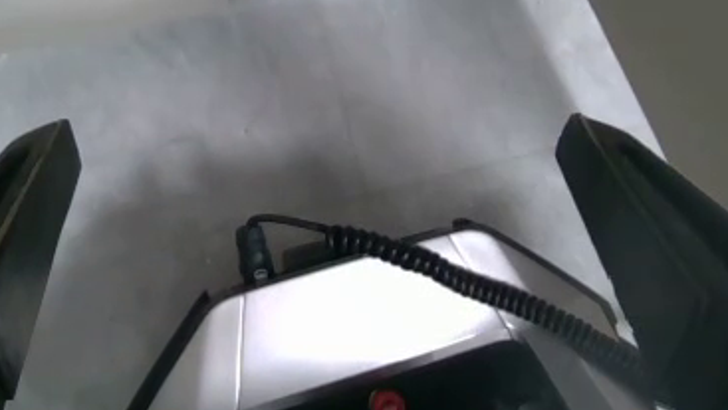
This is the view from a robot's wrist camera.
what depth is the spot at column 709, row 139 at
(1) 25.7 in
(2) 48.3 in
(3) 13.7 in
(1) 25.7 in
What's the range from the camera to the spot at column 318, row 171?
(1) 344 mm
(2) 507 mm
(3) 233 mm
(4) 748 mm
(4) 748 mm
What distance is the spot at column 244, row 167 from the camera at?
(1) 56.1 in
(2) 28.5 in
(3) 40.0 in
(2) 28.5 in
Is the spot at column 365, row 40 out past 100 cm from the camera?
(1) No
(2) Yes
(1) No
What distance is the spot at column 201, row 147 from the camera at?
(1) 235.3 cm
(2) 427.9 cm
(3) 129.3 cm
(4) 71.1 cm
(4) 71.1 cm
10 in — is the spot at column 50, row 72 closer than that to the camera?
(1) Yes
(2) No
(2) No
